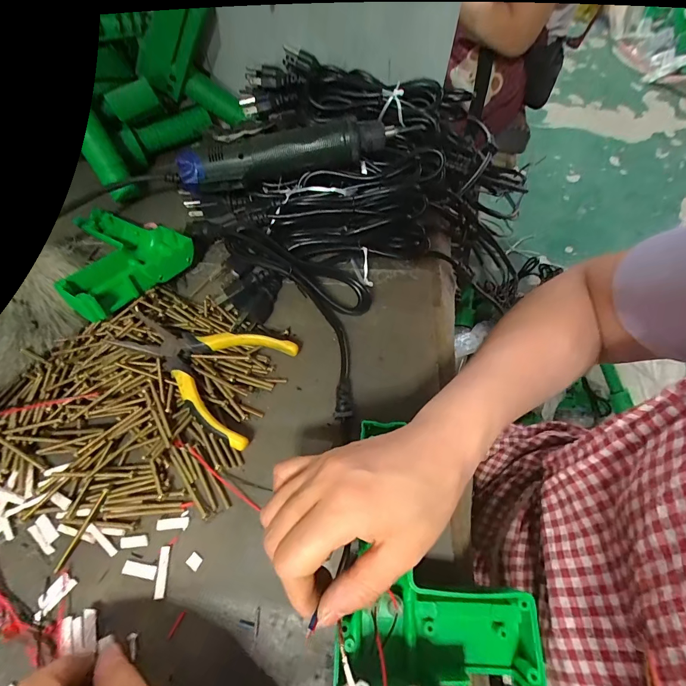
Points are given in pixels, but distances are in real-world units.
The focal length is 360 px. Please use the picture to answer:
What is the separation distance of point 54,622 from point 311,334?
10.53 inches

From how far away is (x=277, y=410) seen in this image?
0.30 metres

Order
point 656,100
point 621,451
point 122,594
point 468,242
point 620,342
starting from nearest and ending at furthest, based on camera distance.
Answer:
point 621,451 → point 122,594 → point 620,342 → point 468,242 → point 656,100

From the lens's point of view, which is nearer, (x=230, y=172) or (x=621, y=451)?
(x=621, y=451)

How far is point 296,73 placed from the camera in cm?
43.0

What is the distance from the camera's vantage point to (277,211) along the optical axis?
399 millimetres

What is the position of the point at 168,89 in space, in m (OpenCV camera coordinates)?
(-0.214, -0.310, 0.440)

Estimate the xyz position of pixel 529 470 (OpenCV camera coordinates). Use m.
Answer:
(0.187, 0.128, 0.362)

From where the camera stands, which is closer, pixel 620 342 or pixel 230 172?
pixel 620 342

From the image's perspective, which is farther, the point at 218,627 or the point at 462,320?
the point at 462,320

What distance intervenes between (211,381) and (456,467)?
207 mm

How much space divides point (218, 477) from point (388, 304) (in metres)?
0.22

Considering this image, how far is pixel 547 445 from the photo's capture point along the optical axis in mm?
378

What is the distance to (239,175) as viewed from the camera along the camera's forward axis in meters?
0.38

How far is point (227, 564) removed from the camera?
0.805ft

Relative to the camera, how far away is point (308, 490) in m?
0.19

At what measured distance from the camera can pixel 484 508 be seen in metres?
0.36

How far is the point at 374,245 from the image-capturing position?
382 mm

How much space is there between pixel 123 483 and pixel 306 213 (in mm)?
304

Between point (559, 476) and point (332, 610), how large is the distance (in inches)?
6.99

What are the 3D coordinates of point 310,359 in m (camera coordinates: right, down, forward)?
(-0.030, 0.015, 0.329)

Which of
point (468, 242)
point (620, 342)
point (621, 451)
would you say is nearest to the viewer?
point (621, 451)

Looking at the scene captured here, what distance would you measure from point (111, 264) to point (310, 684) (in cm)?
37.7
